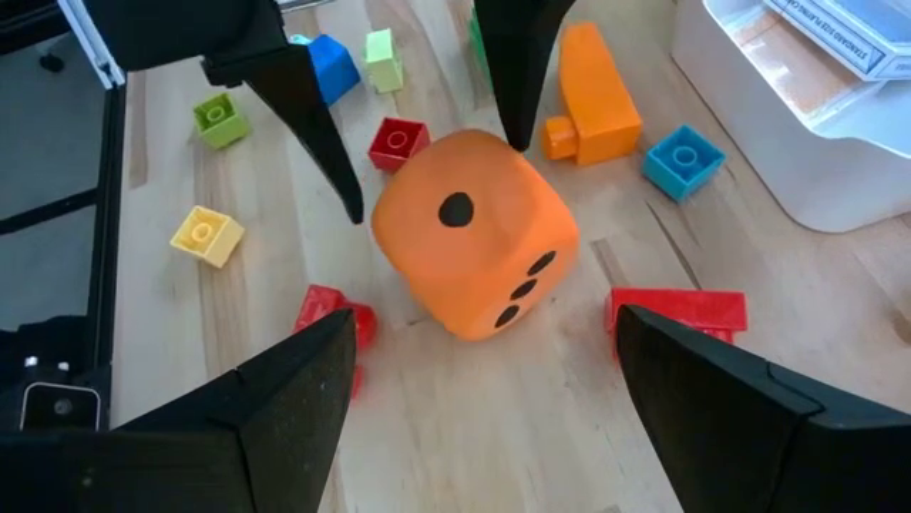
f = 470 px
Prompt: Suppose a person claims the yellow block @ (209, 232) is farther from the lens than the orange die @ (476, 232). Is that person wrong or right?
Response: right

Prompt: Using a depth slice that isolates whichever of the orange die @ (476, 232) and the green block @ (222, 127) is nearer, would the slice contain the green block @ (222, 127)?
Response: no

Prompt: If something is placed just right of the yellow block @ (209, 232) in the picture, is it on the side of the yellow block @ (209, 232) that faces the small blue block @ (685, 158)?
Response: yes

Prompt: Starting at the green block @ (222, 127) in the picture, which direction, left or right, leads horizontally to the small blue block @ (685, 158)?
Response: right

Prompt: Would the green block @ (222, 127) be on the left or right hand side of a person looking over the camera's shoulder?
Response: left

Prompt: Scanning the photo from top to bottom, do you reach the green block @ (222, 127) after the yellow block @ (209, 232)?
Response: no

